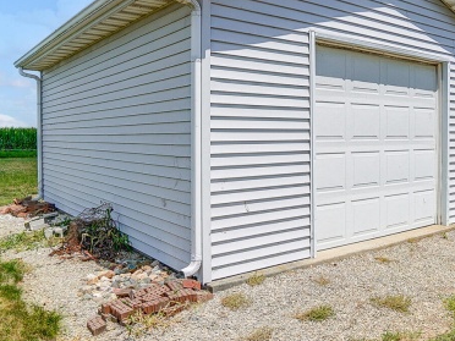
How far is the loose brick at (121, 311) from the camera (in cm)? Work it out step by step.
Opposite edges: (108, 301), (129, 321)
Physical size: about 24.6 cm
Apparent size = sqrt((129 - 108)^2 + (321 - 301)^2) = 29 px
Focal length: about 440 px
Distance = focal length * physical size / apparent size = 440 * 24.6 / 29 = 373.2 cm
